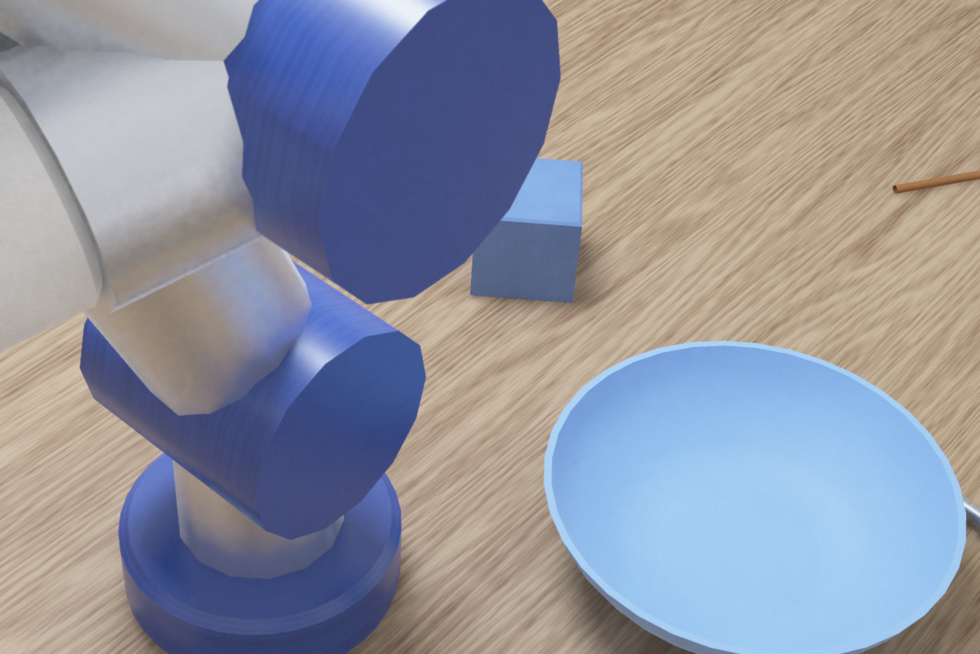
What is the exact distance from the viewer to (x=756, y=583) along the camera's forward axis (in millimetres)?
684

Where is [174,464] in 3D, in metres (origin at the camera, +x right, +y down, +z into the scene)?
(-0.115, 0.050, 0.616)

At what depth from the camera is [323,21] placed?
1.199 feet

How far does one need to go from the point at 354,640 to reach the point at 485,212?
27.4 centimetres

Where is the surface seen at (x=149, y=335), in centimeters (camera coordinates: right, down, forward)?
(-10.4, 0.3, 51.4)

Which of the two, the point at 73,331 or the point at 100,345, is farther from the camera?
the point at 73,331

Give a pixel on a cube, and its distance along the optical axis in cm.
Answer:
[535, 238], 78.2 cm

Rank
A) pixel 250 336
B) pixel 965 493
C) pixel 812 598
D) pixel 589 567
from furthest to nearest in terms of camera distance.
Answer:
pixel 965 493 → pixel 812 598 → pixel 589 567 → pixel 250 336

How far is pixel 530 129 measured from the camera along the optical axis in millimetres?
419

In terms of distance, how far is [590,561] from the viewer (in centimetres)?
66.4

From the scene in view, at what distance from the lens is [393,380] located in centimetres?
59.0

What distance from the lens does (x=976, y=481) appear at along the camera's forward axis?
2.425 feet

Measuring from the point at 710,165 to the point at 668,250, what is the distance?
0.077 meters

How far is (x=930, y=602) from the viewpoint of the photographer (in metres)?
0.632

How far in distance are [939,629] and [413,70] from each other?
16.08 inches

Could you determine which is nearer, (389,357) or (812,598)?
(389,357)

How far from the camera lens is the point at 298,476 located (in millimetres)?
572

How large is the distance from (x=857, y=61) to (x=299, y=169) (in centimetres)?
67.4
